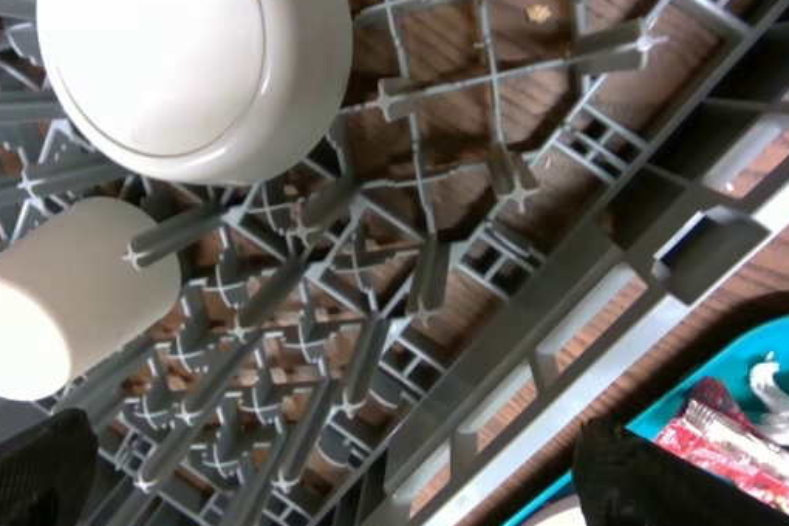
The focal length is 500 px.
The white bowl at [198, 73] is located 12.8cm from the end effector's fingertips.
The TCP must translate sideways to align with the wrapper at [730, 446], by 18.6cm right.
The distance from the camera to the wrapper at [730, 446] is 23.4cm.
From the fingertips, the distance to the white cup at [50, 296] comes to 15.2cm.
